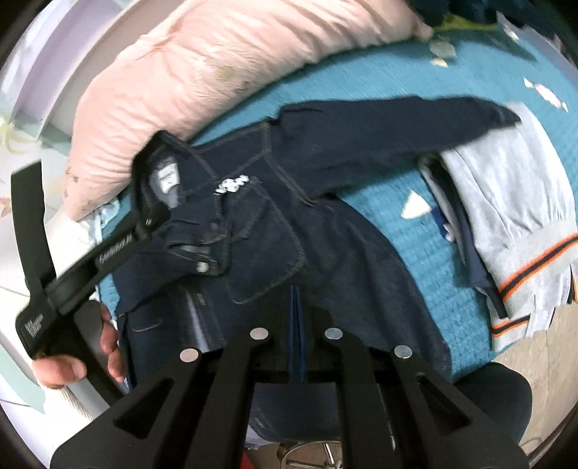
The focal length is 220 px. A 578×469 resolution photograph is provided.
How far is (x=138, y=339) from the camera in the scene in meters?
0.345

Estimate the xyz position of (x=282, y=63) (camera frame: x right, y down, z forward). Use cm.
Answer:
(-1.2, -29.7, 30.0)

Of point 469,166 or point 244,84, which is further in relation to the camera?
point 244,84

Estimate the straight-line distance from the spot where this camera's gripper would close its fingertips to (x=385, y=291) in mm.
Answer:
162

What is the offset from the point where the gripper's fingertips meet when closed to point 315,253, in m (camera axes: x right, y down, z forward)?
(0.032, -0.014, 0.148)

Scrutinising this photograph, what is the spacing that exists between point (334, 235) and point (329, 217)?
25mm

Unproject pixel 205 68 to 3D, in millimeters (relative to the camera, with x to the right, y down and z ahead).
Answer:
(-144, -288, 284)

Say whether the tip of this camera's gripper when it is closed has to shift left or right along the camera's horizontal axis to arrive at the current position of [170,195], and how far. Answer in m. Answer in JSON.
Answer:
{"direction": "left", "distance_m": 0.239}

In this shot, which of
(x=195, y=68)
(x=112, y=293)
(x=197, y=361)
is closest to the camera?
(x=197, y=361)

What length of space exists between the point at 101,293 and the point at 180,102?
54.5cm

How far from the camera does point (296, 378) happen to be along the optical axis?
0.065 metres

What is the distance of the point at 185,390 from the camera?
4.9cm

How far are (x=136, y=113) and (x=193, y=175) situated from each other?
189mm

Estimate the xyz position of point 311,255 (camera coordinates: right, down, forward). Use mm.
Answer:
(28, 25, 277)

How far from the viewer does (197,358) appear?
0.064 m

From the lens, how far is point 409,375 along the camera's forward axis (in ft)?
0.176

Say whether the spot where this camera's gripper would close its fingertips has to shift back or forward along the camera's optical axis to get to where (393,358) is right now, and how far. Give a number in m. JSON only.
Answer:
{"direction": "back", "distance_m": 0.066}

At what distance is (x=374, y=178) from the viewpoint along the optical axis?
0.284m

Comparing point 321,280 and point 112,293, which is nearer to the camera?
point 321,280

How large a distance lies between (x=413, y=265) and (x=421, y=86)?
35.5 centimetres

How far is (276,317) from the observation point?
9.5 centimetres

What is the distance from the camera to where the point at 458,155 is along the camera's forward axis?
0.208 metres

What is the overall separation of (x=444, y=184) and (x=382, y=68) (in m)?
0.310

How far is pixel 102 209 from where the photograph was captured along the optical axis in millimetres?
440

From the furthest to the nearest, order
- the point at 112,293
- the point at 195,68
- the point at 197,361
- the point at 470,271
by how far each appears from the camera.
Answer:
the point at 112,293 → the point at 195,68 → the point at 470,271 → the point at 197,361

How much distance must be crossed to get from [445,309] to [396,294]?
0.082 metres
